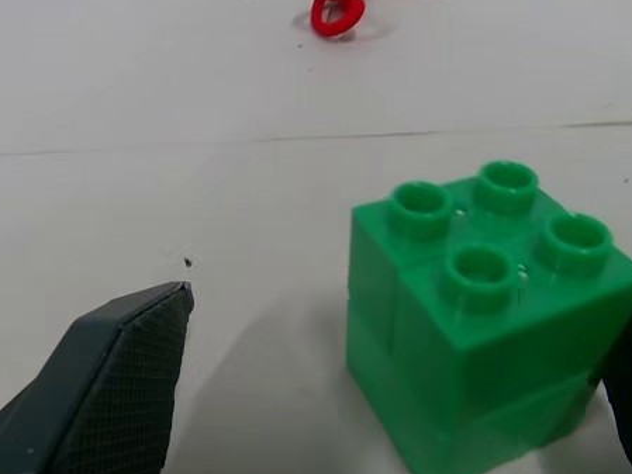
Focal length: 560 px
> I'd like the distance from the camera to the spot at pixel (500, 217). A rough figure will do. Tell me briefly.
The camera sees the spot at pixel (500, 217) at a depth of 83mm.
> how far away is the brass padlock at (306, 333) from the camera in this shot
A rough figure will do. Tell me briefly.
No brass padlock in view, so I can't say.
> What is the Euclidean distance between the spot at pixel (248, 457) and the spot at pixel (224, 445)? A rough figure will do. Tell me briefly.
Straight-line distance, the spot at pixel (248, 457) to the spot at pixel (224, 445): 5mm.
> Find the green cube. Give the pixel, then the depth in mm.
(487, 319), 69mm
